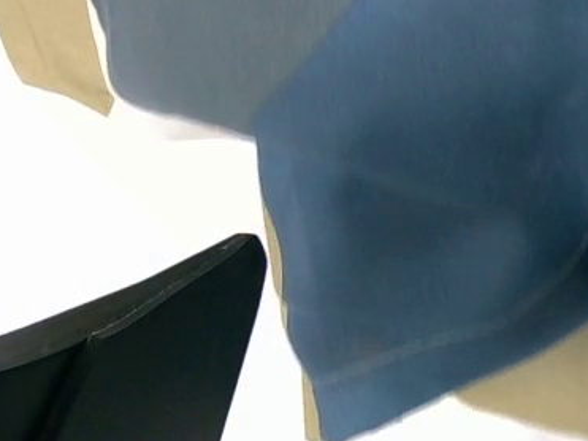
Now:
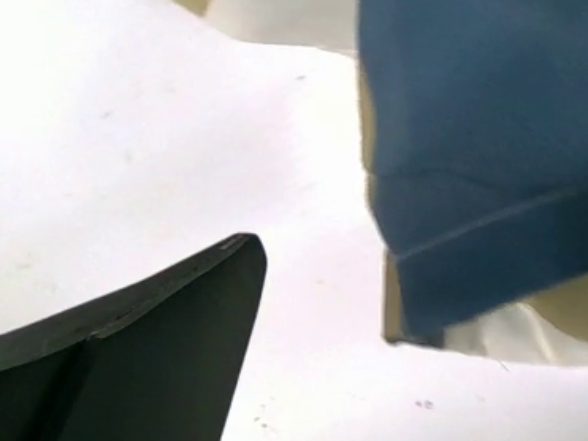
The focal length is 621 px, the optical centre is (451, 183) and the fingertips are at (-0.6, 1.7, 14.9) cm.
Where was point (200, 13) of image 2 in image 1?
[102, 111]
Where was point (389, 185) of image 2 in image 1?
[302, 319]
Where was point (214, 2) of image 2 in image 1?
[114, 109]
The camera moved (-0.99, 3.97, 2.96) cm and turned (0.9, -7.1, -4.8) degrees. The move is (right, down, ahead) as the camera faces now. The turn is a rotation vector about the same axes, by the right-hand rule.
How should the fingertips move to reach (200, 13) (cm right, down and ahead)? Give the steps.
In image 1: (102, 111)
Lens distortion: small
Corrected for the turn = (102, 111) rotated by (-0.9, 7.1, 4.8) degrees = (204, 101)
Shift in y = 101 − 13 = 88 px
Pixels from centre = 101 − 183 = -82 px
Depth = (focal length × move down − pixels from centre × move ahead) ÷ shift = (621 × 3.97 − (-82) × 2.96) ÷ 88 = (2465.37 − (-242.72)) ÷ 88 = 2708.09 ÷ 88 = 30.8 cm
Right of the camera ≈ -12.6 cm
Down from the camera ≈ -8.5 cm
Offset = (right, down, depth) − fingertips = (-12.6, -8.5, 30.8) − (-0.6, 1.7, 14.9) = (-12.0, -10.2, 15.9) cm
Is that point where the fingertips would close? no
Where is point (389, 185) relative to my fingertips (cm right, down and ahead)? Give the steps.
In image 1: (302, 319)
Lens distortion: small
Corrected for the turn = (302, 319) rotated by (-0.9, 7.1, 4.8) degrees = (370, 317)
Shift in y = 317 − 185 = 132 px
Pixels from centre = 317 − 183 = 134 px
Depth = (focal length × move down − pixels from centre × move ahead) ÷ shift = (621 × 3.97 − 134 × 2.96) ÷ 132 = (2465.37 − 396.64) ÷ 132 = 2068.73 ÷ 132 = 15.7 cm
Right of the camera = (x − centre x) × depth ÷ focal length = (389 − 451) × 15.7 ÷ 621 = -1.6 cm
Down from the camera = (y − centre y) × depth ÷ focal length = (185 − 183) × 15.7 ÷ 621 = 0.1 cm
Offset = (right, down, depth) − fingertips = (-1.6, 0.1, 15.7) − (-0.6, 1.7, 14.9) = (-1.0, -1.6, 0.8) cm
Is that point where the fingertips would close? no
